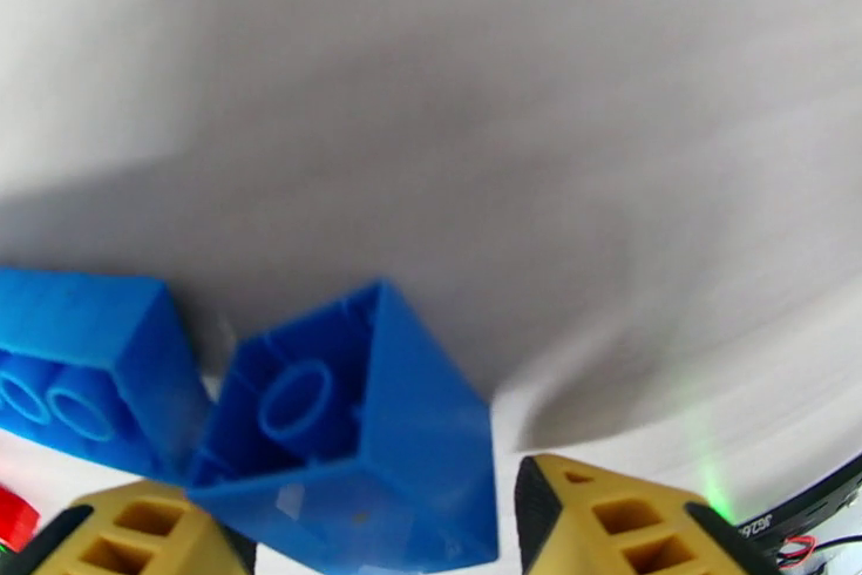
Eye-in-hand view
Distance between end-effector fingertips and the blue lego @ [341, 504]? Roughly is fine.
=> Approximately 0.04 meters.
